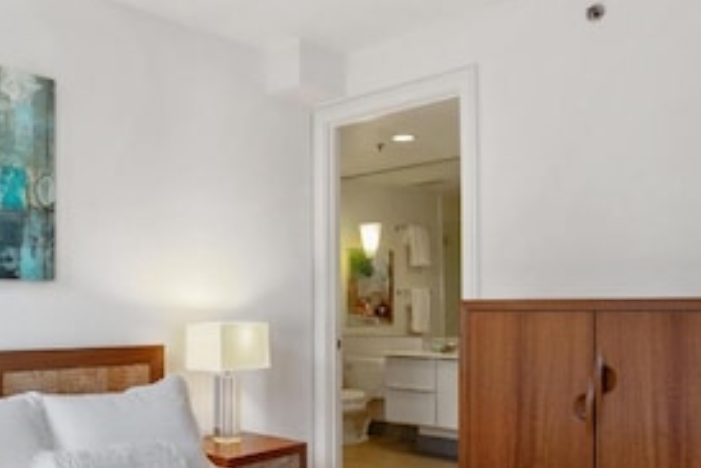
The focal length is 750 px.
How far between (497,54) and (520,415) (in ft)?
5.83

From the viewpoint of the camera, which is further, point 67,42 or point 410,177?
point 410,177

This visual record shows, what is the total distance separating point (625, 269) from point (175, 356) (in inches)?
81.8

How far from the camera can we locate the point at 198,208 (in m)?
3.87

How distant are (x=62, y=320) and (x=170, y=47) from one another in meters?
1.52

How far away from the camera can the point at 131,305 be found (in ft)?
11.3

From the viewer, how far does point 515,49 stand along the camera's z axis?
13.2 ft

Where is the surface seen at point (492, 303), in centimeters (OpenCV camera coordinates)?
(58, 31, 348)

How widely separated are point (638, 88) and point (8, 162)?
8.90 ft

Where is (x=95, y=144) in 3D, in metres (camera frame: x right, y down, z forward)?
(-1.18, -0.42, 3.37)

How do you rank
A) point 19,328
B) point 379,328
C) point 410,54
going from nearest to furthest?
point 19,328, point 410,54, point 379,328

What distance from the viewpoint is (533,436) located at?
3.32 meters

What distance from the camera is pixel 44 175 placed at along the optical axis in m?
3.09

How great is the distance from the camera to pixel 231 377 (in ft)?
12.4

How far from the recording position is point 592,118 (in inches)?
149

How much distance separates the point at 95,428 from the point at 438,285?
573 centimetres

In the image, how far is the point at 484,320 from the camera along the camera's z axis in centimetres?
350

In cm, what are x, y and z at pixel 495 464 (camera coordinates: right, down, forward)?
(60, 101, 340)

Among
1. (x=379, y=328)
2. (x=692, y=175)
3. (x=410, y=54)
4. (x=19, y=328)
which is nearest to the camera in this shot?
(x=19, y=328)

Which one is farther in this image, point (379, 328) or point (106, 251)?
point (379, 328)

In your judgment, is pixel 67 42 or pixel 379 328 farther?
pixel 379 328

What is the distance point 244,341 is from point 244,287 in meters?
0.61

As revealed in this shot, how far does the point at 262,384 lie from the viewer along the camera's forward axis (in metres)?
4.11
